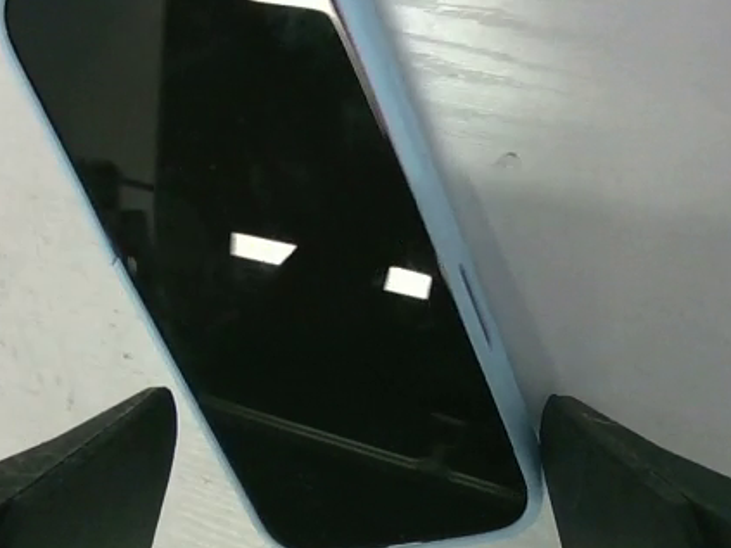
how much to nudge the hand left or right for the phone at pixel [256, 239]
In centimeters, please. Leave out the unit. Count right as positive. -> -2.1
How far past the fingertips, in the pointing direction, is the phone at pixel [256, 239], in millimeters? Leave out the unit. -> 24
